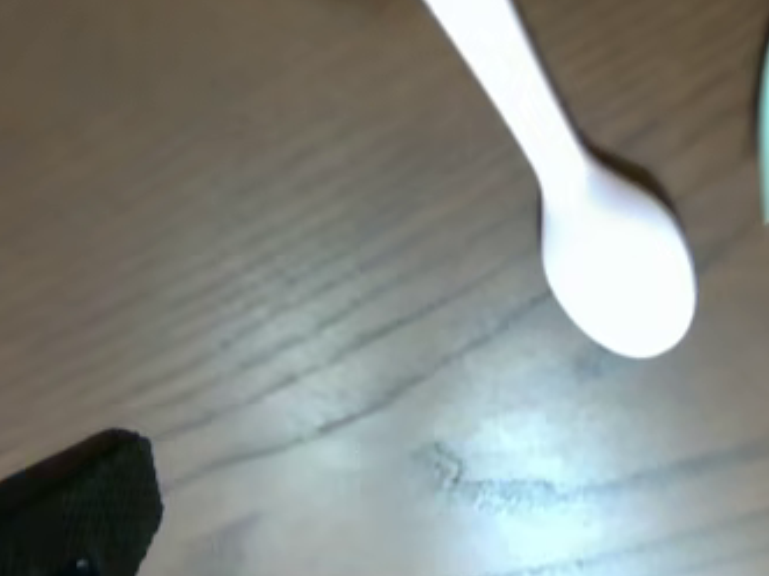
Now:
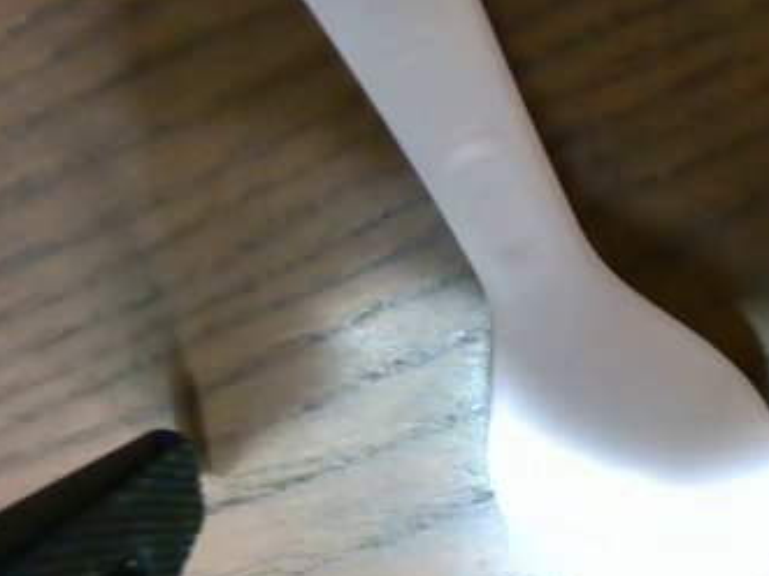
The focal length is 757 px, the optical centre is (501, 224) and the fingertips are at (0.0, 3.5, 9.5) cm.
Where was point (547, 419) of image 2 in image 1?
[573, 232]
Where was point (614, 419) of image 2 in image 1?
[605, 227]
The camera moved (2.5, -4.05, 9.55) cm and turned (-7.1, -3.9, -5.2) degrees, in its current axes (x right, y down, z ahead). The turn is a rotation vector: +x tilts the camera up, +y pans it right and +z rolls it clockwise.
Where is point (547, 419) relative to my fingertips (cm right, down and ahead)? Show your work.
In image 1: (573, 232)
Lens distortion: small
Corrected for the turn = (573, 232) rotated by (7.1, 3.9, 5.2) degrees = (629, 147)
Disparity in y = 147 − 419 = -272 px
Pixels from centre = 147 − 224 = -77 px
Depth = (focal length × move down − pixels from centre × move ahead) / disparity = (757 × (-4.05) − (-77) × 9.55) / (-272) = (-3065.85 − (-735.35)) / (-272) = -2330.5 / (-272) = 8.6 cm
Right of the camera = (x − centre x) × depth / focal length = (547 − 501) × 8.6 / 757 = 0.5 cm
Down from the camera = (y − centre y) × depth / focal length = (419 − 224) × 8.6 / 757 = 2.2 cm
Offset = (right, down, depth) − fingertips = (0.5, 2.2, 8.6) − (0.0, 3.5, 9.5) = (0.5, -1.3, -0.9) cm
If I closed now, would that point be between the fingertips? maybe
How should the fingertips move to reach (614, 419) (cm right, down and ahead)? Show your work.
In image 1: (605, 227)
Lens distortion: small
Corrected for the turn = (605, 227) rotated by (7.1, 3.9, 5.2) degrees = (663, 144)
Disparity in y = 144 − 419 = -275 px
Pixels from centre = 144 − 224 = -80 px
Depth = (focal length × move down − pixels from centre × move ahead) / disparity = (757 × (-4.05) − (-80) × 9.55) / (-275) = (-3065.85 − (-764)) / (-275) = -2301.85 / (-275) = 8.4 cm
Right of the camera = (x − centre x) × depth / focal length = (614 − 501) × 8.4 / 757 = 1.3 cm
Down from the camera = (y − centre y) × depth / focal length = (419 − 224) × 8.4 / 757 = 2.2 cm
Offset = (right, down, depth) − fingertips = (1.3, 2.2, 8.4) − (0.0, 3.5, 9.5) = (1.3, -1.3, -1.1) cm
If I closed now, would that point be between the fingertips? maybe
